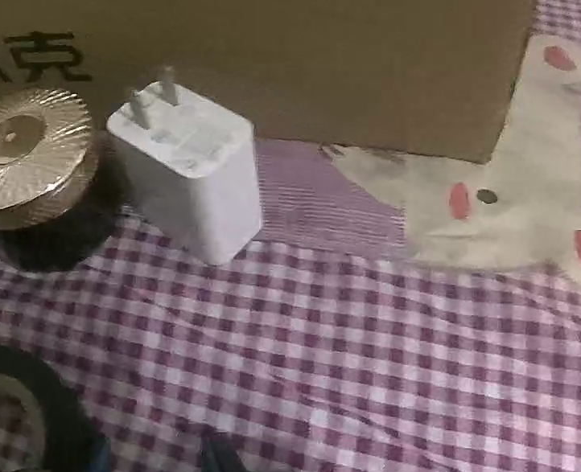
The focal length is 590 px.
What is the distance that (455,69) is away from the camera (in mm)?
182

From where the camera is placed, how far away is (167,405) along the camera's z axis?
169 millimetres

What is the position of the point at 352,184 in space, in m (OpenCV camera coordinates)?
(0.022, -0.018, 0.213)

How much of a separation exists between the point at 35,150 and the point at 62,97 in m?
0.026

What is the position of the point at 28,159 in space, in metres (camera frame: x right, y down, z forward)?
(-0.083, -0.026, 0.178)

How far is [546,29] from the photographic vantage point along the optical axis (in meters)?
0.266

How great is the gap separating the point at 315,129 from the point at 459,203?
5.8 centimetres

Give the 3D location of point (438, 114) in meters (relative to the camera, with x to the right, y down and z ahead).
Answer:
(0.052, -0.042, 0.199)

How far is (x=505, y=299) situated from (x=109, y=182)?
13.8 centimetres

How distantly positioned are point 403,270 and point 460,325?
2.6 cm

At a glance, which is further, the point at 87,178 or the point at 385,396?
the point at 87,178

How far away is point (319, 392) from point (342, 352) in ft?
0.048

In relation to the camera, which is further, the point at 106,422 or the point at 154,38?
the point at 154,38

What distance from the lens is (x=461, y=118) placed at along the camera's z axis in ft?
0.652

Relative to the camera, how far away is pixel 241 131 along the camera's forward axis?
17.3cm

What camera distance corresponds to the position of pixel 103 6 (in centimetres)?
18.4

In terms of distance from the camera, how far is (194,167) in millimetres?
167

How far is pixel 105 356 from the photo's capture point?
180 millimetres

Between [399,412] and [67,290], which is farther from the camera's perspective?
[67,290]

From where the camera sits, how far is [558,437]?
0.511ft

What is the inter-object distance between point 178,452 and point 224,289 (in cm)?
5.5
